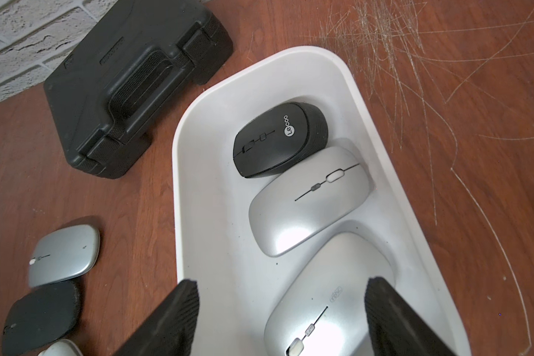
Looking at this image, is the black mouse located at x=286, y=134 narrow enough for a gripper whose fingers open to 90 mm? yes
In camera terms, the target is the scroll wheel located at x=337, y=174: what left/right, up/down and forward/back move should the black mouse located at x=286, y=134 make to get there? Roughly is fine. right: 43 mm, down: 32 mm, back: 20 mm
